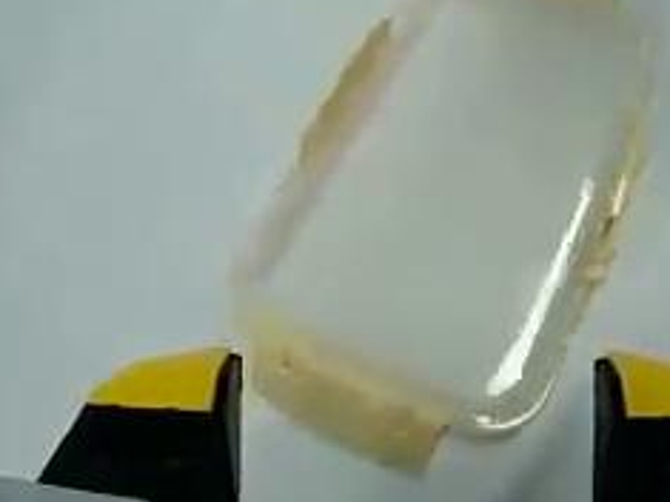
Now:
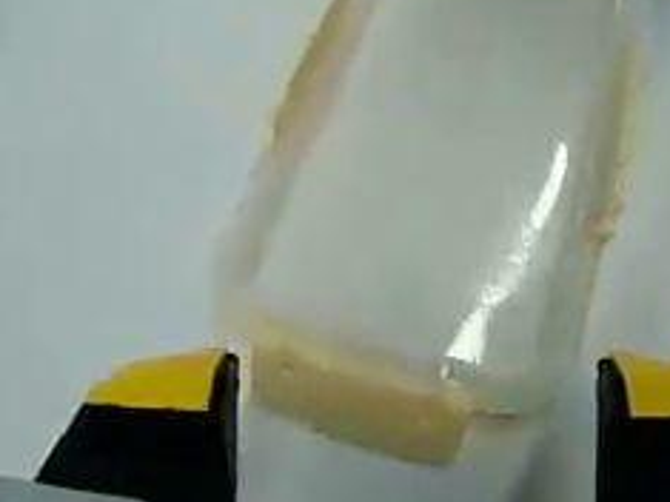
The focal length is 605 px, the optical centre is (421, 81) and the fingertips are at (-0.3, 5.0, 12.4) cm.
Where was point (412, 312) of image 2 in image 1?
[411, 326]
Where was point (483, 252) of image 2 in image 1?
[487, 277]
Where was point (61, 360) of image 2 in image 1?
[85, 345]
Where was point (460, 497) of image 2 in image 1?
out of view
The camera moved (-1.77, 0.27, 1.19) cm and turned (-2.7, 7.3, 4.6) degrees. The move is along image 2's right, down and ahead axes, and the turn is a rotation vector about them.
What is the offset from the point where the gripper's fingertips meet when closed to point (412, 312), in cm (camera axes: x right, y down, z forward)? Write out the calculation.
Match in image 1: (411, 326)
Lens distortion: large, but it has little effect on this depth
Corrected for the turn = (411, 326) rotated by (2.7, -7.3, -4.6) degrees = (353, 298)
Parallax in x = 353 − 412 = -59 px
Pixels from centre = 353 − 421 = -68 px
Depth = (focal length × move right − pixels from centre × move ahead) / parallax = (605 × (-1.77) − (-68) × 1.19) / (-59) = (-1070.85 − (-80.92)) / (-59) = -989.93 / (-59) = 16.8 cm
Right of the camera ≈ -0.2 cm
Down from the camera ≈ 6.7 cm
Offset = (right, down, depth) − fingertips = (-0.2, 6.7, 16.8) − (-0.3, 5.0, 12.4) = (0.1, 1.7, 4.4) cm
Would closing now pinch that exact spot? no
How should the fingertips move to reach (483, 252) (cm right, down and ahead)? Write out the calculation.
Match in image 1: (487, 277)
Lens distortion: small
Corrected for the turn = (487, 277) rotated by (2.7, -7.3, -4.6) degrees = (423, 242)
Parallax in x = 423 − 483 = -60 px
Pixels from centre = 423 − 421 = 2 px
Depth = (focal length × move right − pixels from centre × move ahead) / parallax = (605 × (-1.77) − 2 × 1.19) / (-60) = (-1070.85 − 2.38) / (-60) = -1073.23 / (-60) = 17.9 cm
Right of the camera ≈ 1.9 cm
Down from the camera ≈ 5.2 cm
Offset = (right, down, depth) − fingertips = (1.9, 5.2, 17.9) − (-0.3, 5.0, 12.4) = (2.2, 0.2, 5.5) cm
Would closing now pinch that exact spot? no
